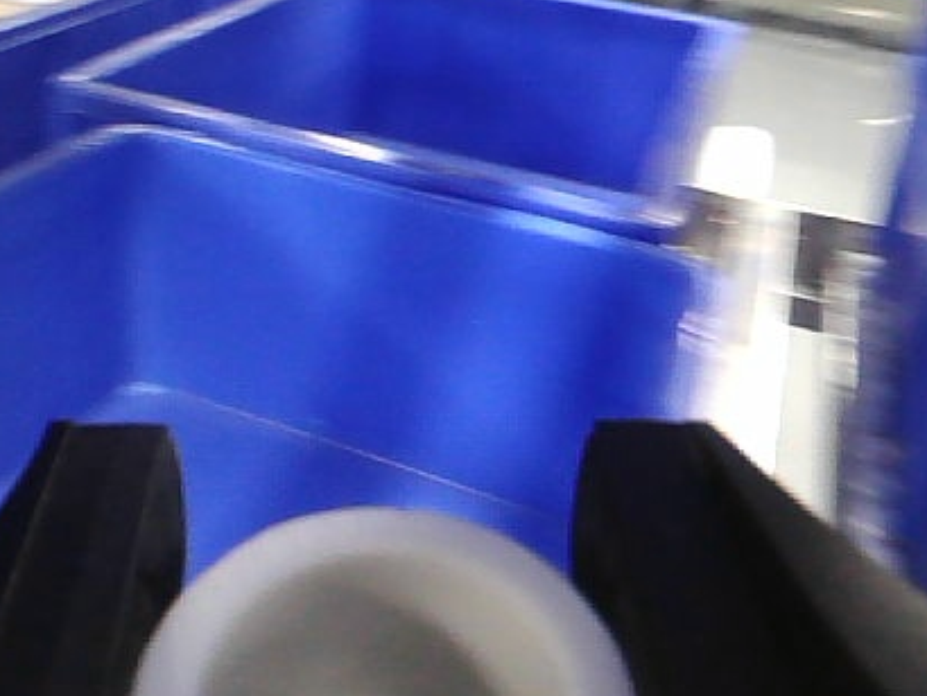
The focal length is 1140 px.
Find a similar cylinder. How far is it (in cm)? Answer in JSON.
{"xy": [378, 651], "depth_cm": 11.0}
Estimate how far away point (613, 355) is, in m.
0.550
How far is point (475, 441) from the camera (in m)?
0.591
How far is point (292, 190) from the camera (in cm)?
58.5
